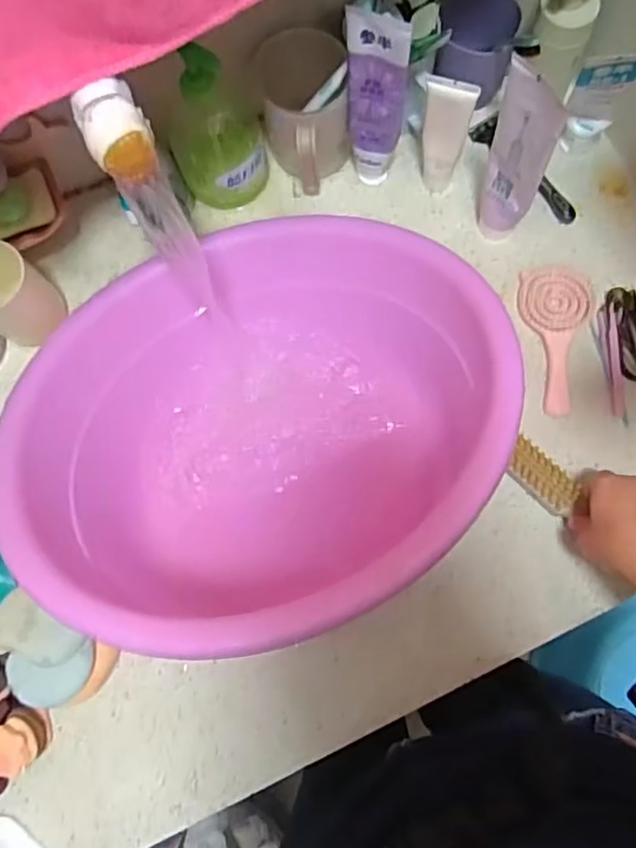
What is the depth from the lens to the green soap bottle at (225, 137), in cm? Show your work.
Edge pixels: (180, 50), (247, 204)
Real size across the view ≈ 15.3 cm
Size in the image = √((247 - 180)² + (204 - 50)²) = 168 px
Focal length ≈ 650 px
Depth = focal length · real size / size in the image = 650 · 15.3 / 168 = 59.2 cm
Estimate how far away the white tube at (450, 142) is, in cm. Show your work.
Edge pixels: (459, 82), (431, 193)
Real size across the view ≈ 10.5 cm
Size in the image = √((459 - 431)² + (193 - 82)²) = 114 px
Depth = focal length · real size / size in the image = 650 · 10.5 / 114 = 59.9 cm
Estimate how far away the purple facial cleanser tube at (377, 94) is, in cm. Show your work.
Edge pixels: (367, 3), (367, 184)
Real size across the view ≈ 16.1 cm
Size in the image = 184 - 3 = 181 px
Depth = focal length · real size / size in the image = 650 · 16.1 / 181 = 57.8 cm
